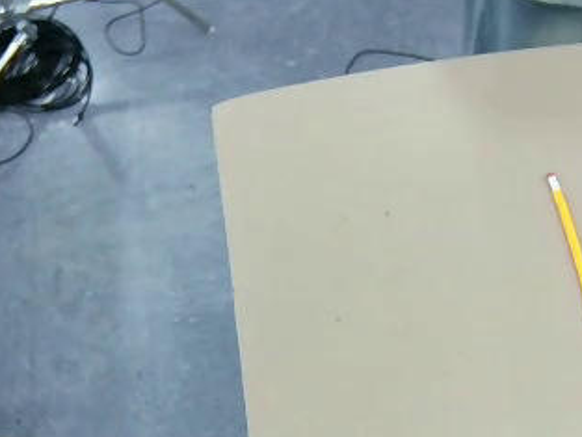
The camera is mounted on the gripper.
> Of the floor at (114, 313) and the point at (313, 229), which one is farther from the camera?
the floor at (114, 313)
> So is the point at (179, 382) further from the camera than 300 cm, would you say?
no
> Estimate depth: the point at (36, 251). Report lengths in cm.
158.7 cm
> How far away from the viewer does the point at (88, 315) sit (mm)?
1485 mm
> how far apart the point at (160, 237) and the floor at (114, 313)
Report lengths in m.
0.211 m
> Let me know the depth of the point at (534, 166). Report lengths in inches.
21.2 in
